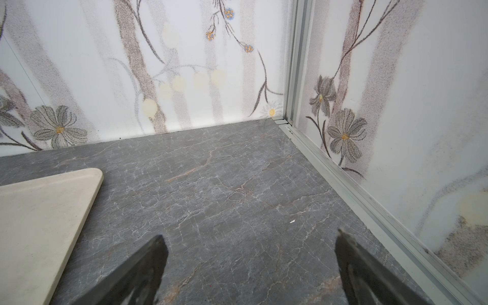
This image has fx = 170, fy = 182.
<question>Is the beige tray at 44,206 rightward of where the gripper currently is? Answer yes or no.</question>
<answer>no</answer>
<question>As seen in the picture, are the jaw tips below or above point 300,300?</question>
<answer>Above.</answer>
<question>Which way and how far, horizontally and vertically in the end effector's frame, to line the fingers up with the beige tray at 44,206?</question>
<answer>Left: 31.3 centimetres, then down: 10.3 centimetres.</answer>
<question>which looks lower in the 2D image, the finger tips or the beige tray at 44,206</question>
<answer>The finger tips.</answer>
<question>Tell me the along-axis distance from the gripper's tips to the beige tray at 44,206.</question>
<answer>Approximately 13.3 centimetres.</answer>
